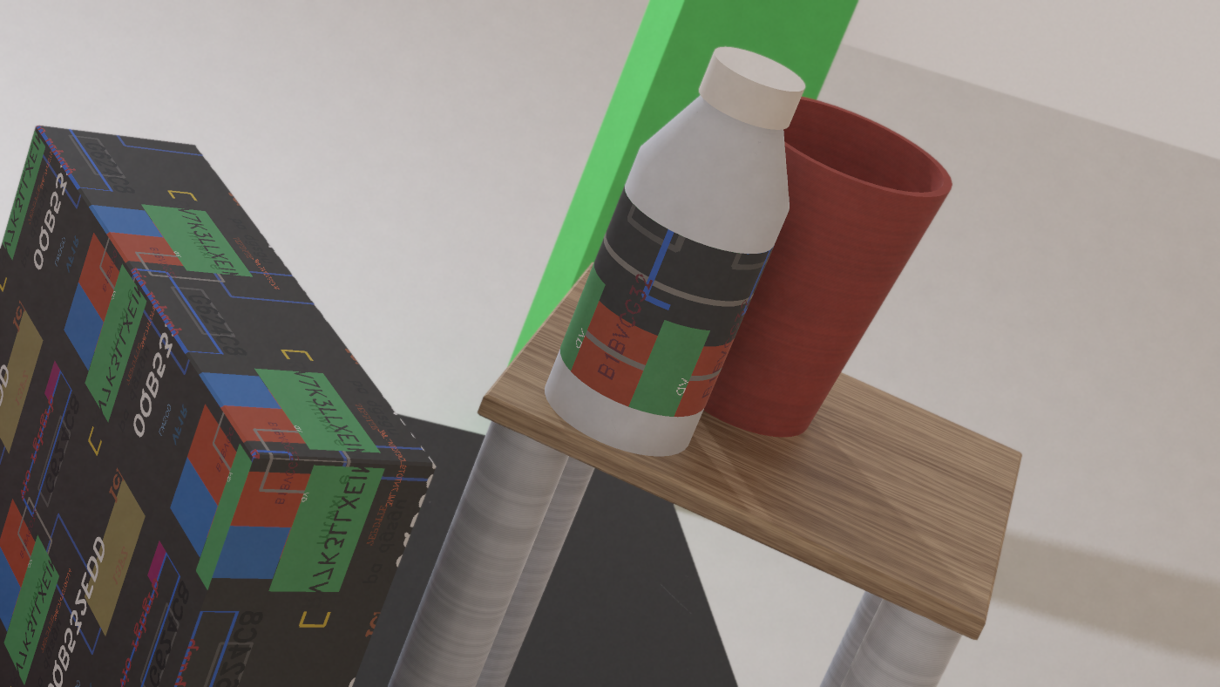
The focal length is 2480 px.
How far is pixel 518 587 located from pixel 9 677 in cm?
21.9

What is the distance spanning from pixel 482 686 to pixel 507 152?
11.273 feet

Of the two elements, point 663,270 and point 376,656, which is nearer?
point 663,270

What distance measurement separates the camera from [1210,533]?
13.033 ft

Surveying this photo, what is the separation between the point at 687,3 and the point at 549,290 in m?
0.46

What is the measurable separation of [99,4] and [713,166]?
3681 millimetres

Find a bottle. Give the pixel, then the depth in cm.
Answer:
(680, 261), 75.8 cm

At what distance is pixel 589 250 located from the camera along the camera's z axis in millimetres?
3186

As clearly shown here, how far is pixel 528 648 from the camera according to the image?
1193mm

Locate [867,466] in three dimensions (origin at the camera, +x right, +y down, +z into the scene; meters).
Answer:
(0.087, 0.042, 0.841)

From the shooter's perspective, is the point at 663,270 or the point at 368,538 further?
the point at 663,270

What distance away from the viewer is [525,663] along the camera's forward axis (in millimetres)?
1180

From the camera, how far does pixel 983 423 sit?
13.247 ft

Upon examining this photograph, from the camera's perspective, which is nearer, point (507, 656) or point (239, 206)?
point (239, 206)

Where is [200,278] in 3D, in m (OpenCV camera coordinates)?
(-0.122, -0.019, 0.740)

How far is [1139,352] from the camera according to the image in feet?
15.16

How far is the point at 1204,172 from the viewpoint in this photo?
234.34 inches

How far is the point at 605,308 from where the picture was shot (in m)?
0.77
